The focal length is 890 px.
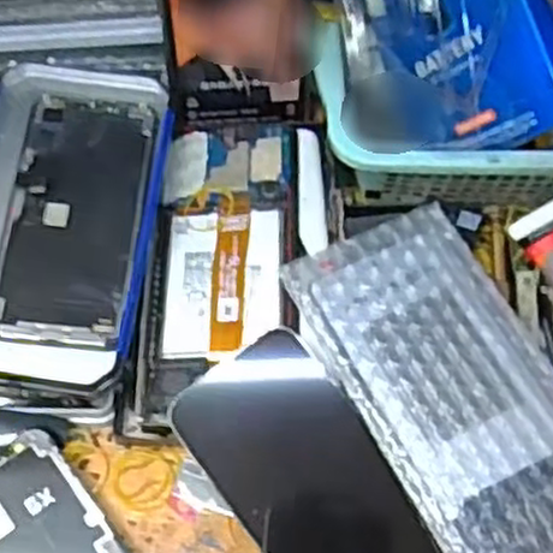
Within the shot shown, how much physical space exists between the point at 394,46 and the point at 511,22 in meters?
0.075

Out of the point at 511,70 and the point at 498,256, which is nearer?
the point at 511,70

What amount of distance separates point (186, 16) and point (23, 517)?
25.5 centimetres

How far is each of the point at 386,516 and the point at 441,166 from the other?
0.550 feet

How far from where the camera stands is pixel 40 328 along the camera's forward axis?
0.408m

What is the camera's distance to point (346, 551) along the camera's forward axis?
15.14 inches

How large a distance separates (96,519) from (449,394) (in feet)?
0.557

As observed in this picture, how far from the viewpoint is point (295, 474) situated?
0.390 m

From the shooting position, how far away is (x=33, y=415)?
1.396ft

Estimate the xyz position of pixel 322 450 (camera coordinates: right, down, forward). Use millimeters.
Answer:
(20, 76, 392)

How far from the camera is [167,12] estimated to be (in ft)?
1.447

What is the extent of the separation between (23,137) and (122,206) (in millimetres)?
66

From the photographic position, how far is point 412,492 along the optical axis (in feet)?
1.252

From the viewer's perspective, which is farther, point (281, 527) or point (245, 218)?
point (245, 218)

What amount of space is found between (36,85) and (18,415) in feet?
0.572

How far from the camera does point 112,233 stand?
43.5 cm

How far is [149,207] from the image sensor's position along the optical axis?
0.437m

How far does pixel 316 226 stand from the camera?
1.497ft

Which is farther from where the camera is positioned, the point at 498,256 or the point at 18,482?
the point at 498,256

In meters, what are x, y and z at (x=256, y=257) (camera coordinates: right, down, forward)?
(-0.010, -0.009, 0.442)

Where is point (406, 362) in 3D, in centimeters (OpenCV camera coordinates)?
(5.9, 3.9, 40.9)
